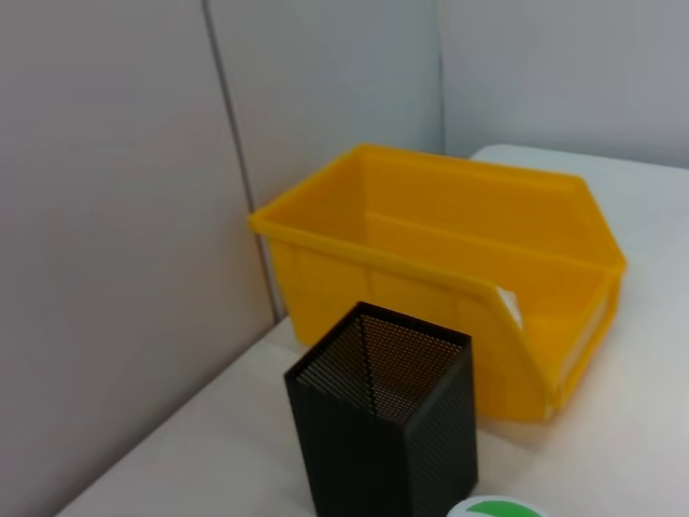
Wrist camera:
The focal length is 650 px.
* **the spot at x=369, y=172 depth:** 537 mm.
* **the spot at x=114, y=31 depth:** 362 mm.
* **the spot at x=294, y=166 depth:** 530 mm.
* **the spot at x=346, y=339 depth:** 370 mm.
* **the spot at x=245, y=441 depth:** 444 mm.
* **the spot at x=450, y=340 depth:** 345 mm.
